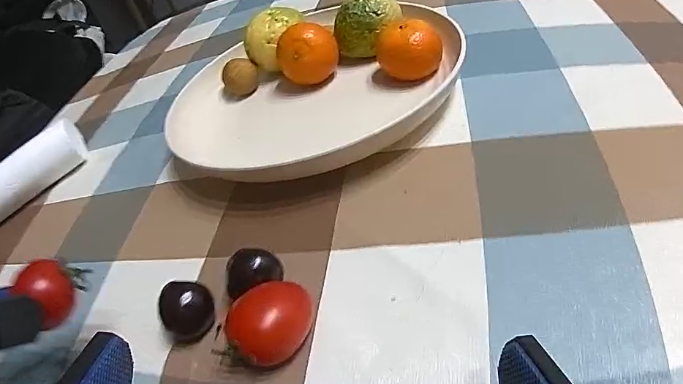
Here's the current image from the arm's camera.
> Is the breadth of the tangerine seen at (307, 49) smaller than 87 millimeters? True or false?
True
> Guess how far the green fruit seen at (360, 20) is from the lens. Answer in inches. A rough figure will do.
11 inches
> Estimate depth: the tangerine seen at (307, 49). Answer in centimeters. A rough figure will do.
27 centimeters
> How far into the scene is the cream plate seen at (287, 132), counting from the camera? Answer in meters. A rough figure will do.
0.27 meters
